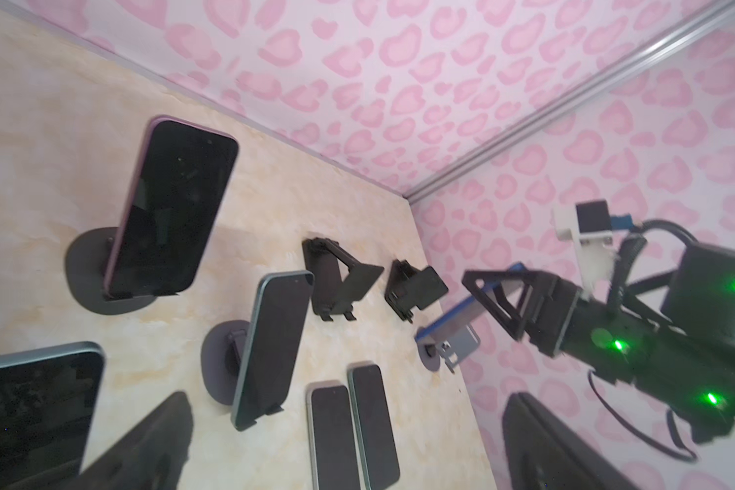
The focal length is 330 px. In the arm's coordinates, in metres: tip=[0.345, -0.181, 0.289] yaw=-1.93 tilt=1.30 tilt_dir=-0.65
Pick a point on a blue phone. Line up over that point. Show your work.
Blue phone: pixel (464, 316)
Going straight down, the gripper lands at: (60, 483)
Offset right in the picture ≈ 0.271 m
Offset up in the picture ≈ 0.145 m
Picture right, in the arm's axes = (cos(yaw), sin(yaw)) = (cos(-1.93), sin(-1.93)) = (-0.352, -0.936)
Picture up, in the arm's axes = (-sin(yaw), cos(yaw)) = (0.936, -0.352)
Move = offset right × picture right + offset up × picture up = 0.271 × (-0.352, -0.936) + 0.145 × (0.936, -0.352) = (0.040, -0.305) m
Goal = tip + move = (0.345, -0.181) + (0.040, -0.305) = (0.385, -0.486) m
Length of the move = √(0.040² + (-0.305)²) = 0.308 m
Lined up already (within 0.02 m)? 0.308 ≥ 0.02, so no
